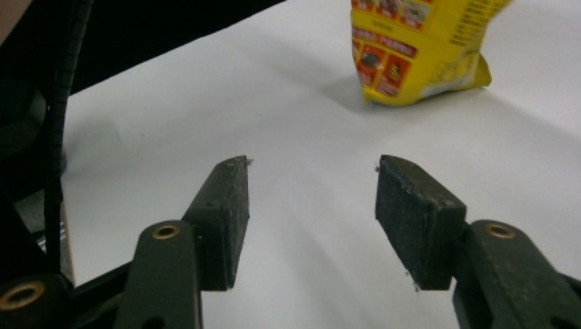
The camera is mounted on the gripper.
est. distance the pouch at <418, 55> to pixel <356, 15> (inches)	1.8
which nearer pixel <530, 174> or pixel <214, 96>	pixel <530, 174>
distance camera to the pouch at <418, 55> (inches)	7.1
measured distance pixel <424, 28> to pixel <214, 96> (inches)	7.1
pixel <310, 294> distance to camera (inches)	5.7
